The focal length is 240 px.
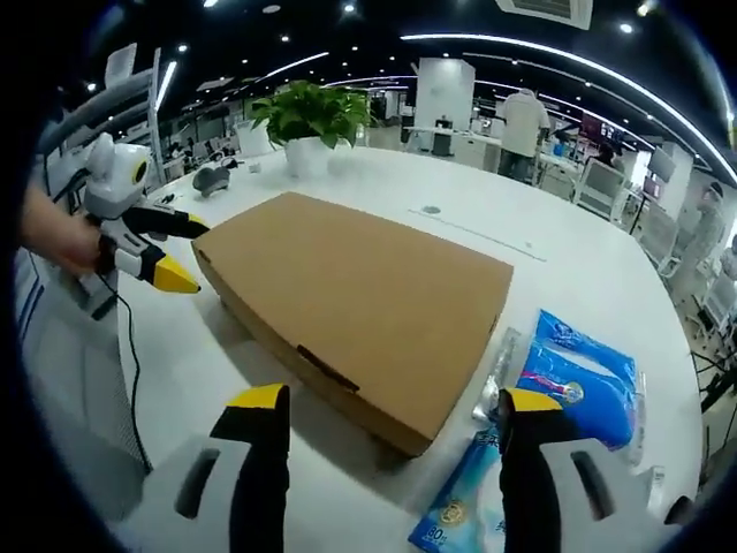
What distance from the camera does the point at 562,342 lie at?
0.524ft

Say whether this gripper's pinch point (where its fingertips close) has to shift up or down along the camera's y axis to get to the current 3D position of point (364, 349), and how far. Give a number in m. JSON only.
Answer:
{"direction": "up", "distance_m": 0.023}

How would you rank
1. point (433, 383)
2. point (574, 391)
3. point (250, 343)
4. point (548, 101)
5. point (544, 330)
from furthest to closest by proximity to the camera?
point (548, 101)
point (250, 343)
point (544, 330)
point (574, 391)
point (433, 383)

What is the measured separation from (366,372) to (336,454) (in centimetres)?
10.3

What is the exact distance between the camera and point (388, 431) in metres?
0.11

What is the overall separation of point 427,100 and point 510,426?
231.27 inches

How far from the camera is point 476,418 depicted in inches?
6.74

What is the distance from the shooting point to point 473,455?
11.9 centimetres

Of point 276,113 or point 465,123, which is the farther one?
point 465,123

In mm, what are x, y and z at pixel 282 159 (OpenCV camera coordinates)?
(-474, -556, 936)

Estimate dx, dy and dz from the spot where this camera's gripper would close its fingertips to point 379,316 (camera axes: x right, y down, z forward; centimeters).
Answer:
(-1.5, -3.7, 0.1)

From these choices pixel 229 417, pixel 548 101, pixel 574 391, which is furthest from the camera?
pixel 548 101

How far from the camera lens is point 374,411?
0.10m

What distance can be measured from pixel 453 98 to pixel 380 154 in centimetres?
486.9

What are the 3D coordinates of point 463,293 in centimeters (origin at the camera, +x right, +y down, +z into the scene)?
(4.7, 0.7, 14.4)

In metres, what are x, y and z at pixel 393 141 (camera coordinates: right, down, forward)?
(0.144, -3.164, 4.838)

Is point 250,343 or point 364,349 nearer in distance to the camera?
point 364,349

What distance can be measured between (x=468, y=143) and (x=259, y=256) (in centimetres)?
316.2

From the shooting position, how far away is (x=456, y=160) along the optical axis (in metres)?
2.81

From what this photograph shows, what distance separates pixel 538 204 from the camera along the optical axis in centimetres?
61.4

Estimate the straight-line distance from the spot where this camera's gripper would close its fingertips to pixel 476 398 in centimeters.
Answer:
10.2

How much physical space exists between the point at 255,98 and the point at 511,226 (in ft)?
25.55

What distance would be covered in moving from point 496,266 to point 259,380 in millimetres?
225

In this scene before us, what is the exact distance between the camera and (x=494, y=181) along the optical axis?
0.74 metres

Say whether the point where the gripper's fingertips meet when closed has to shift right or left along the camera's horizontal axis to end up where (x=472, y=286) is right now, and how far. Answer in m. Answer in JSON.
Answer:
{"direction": "right", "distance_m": 0.044}

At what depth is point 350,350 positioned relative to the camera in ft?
0.37

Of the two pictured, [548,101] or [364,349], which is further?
[548,101]
